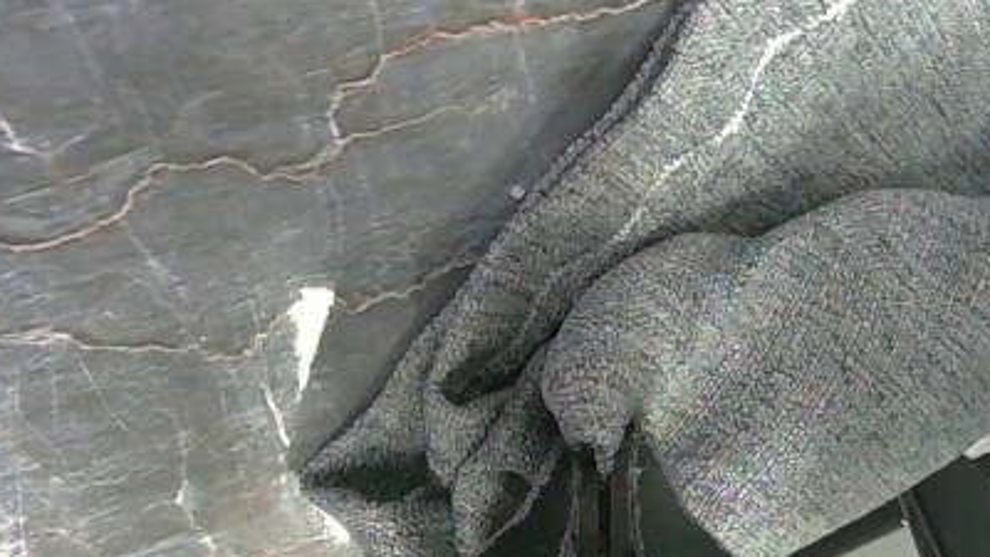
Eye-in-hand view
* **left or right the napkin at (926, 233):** right
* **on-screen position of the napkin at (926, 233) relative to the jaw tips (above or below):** above
